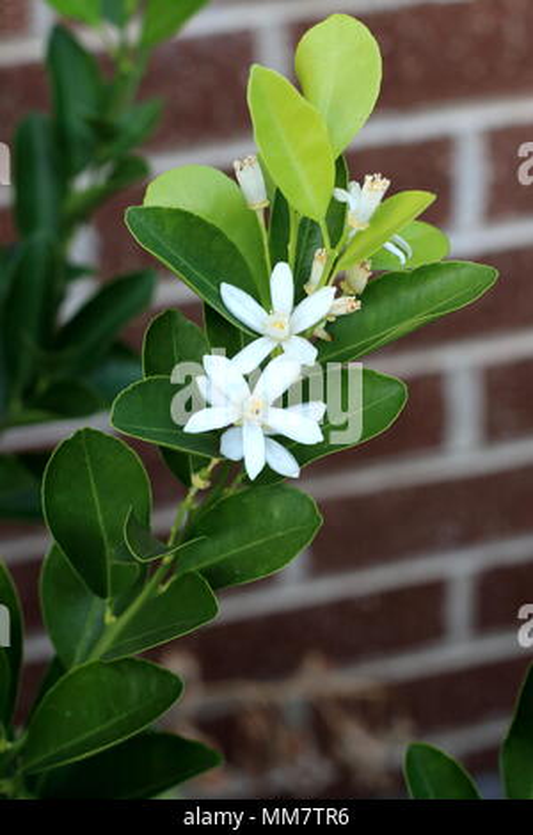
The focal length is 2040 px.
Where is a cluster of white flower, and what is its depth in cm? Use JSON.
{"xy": [281, 341], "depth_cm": 53.2}
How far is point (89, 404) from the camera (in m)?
0.793
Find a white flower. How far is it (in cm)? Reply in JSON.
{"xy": [256, 414], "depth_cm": 53.1}
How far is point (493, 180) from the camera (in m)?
1.163
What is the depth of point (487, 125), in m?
1.140
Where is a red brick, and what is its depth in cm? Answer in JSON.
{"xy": [318, 635], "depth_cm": 129.1}
